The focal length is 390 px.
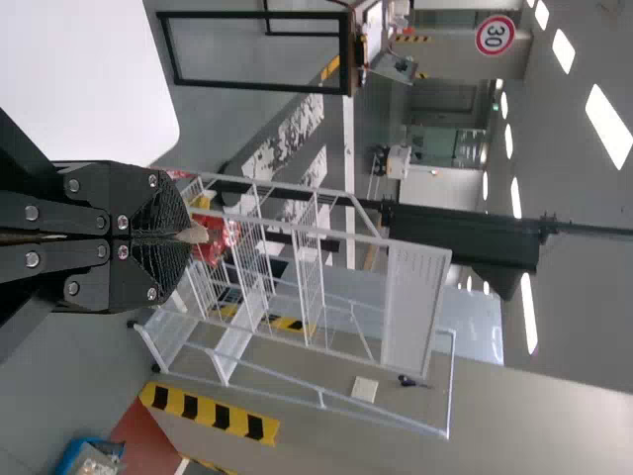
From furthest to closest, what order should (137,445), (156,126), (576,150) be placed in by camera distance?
(576,150) > (137,445) > (156,126)

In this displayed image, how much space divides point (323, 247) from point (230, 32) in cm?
146.5

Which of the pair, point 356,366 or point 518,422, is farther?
point 356,366

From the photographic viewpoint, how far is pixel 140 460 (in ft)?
7.204

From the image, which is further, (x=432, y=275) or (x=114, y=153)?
(x=432, y=275)

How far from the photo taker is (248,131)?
2837 millimetres

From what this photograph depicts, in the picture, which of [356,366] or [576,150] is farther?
[576,150]

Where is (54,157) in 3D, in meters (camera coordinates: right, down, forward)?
(-0.419, -0.122, 0.607)

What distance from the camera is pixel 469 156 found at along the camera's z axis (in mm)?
9142

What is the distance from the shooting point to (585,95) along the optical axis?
13.443 feet

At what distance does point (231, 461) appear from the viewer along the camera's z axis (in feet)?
7.500

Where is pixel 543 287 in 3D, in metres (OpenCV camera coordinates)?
(2.621, 0.618, 4.561)

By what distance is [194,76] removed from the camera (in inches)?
83.97

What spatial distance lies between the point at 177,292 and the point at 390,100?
7950 millimetres

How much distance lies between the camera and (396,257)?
1.284 meters

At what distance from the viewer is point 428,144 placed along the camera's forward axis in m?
9.324

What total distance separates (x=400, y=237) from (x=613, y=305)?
6.467ft

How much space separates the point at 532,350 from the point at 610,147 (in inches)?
95.16

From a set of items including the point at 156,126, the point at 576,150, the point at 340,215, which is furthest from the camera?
the point at 340,215

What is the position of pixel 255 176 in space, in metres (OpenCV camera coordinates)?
(-0.508, -0.456, 3.032)

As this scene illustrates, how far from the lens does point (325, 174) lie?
486.4cm

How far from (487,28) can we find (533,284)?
3.206m

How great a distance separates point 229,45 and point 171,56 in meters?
0.587
